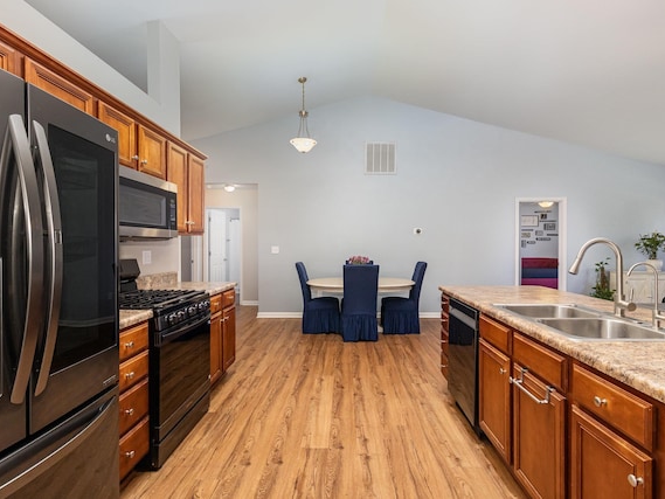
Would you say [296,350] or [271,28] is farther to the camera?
[296,350]

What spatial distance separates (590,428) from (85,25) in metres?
4.01

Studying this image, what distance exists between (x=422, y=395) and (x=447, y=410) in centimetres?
29

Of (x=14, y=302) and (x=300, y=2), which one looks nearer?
(x=14, y=302)

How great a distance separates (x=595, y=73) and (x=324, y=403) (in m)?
4.16

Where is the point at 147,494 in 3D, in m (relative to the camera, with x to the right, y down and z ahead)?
(-0.91, 1.21, 1.74)

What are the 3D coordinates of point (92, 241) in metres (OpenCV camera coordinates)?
(-0.82, -0.03, 1.20)

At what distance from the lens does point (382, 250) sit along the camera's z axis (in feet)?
19.1

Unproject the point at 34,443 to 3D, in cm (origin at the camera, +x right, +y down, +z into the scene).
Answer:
(-82, 54, 97)

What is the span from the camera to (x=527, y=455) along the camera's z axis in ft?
5.13

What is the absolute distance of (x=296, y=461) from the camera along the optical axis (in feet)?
6.57

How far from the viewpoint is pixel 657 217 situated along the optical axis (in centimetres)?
576

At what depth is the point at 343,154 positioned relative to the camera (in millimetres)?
5831

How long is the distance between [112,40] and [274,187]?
3.03 m

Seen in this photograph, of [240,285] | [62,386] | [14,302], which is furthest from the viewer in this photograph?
[240,285]

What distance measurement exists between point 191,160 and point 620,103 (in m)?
4.77

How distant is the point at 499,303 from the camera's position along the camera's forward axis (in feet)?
7.13

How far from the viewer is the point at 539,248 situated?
8.51 meters

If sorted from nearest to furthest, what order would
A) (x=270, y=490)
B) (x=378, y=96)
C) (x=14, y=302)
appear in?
(x=14, y=302)
(x=270, y=490)
(x=378, y=96)

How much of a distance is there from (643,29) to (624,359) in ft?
10.4

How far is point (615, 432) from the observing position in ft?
3.46

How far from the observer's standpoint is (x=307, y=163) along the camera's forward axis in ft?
19.1
